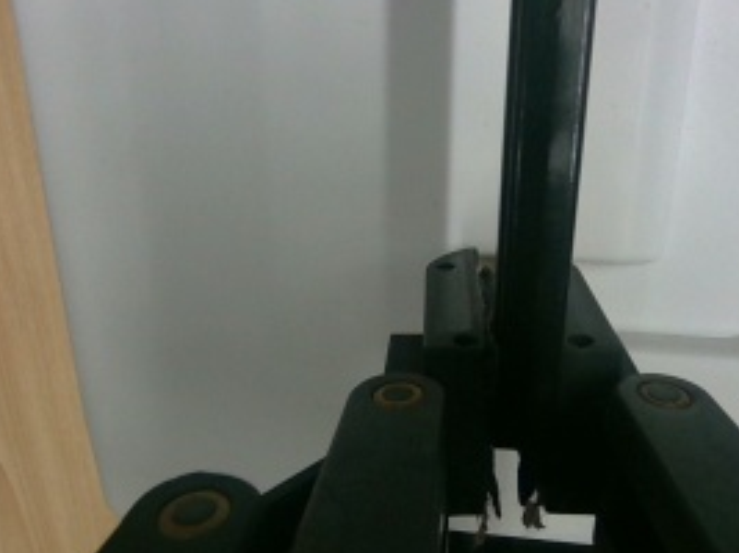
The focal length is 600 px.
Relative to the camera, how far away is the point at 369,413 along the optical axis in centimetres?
7.3

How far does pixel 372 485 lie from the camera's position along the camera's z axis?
0.061m

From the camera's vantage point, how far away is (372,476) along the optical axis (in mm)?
62

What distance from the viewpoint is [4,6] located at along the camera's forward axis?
25.9cm

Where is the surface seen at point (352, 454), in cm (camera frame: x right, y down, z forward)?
(-0.2, 1.9, 6.6)

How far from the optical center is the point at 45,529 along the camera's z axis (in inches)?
13.55

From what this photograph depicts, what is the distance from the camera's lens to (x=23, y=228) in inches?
11.32

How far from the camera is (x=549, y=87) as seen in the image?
69 mm

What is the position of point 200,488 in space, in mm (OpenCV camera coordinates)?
(-18, 22, 65)

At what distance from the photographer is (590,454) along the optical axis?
79 millimetres

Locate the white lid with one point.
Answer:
(242, 200)

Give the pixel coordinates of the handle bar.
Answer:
[543,186]
